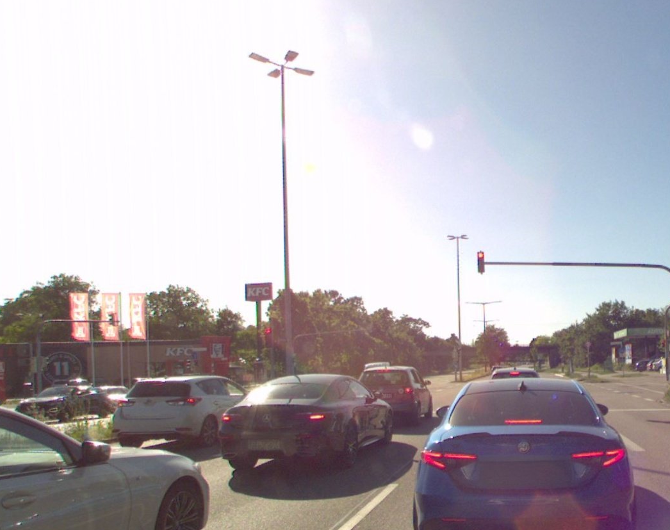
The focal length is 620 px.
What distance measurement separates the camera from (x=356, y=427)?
1007cm

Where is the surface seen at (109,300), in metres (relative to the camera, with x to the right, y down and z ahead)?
(-17.71, 3.38, 60.32)

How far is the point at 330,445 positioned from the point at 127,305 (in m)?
54.8

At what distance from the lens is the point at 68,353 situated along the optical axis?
254 ft

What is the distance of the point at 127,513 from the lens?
4.67m

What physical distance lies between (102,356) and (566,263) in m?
65.3

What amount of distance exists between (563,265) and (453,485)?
68.4 ft

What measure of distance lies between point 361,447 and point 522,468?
252 inches

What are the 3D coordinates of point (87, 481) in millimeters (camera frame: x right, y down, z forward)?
(-1483, 1374, 4375)

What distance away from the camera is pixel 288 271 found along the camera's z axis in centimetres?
2794

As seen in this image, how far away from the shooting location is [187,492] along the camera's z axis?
5375mm

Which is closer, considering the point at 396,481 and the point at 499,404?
the point at 499,404

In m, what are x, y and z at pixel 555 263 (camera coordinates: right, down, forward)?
(8.69, -0.22, 23.62)

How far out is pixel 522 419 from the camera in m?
4.44

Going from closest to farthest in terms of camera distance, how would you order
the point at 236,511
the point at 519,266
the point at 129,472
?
the point at 129,472 < the point at 236,511 < the point at 519,266

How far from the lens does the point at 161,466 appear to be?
513 cm

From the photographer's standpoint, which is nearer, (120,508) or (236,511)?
(120,508)

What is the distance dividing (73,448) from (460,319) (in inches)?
2281

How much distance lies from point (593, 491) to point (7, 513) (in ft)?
11.6

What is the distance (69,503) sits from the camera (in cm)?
420

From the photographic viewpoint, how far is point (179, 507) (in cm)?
549

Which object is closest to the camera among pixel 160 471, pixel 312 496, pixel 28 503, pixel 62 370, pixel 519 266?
pixel 28 503

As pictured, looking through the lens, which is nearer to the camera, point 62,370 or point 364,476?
point 364,476
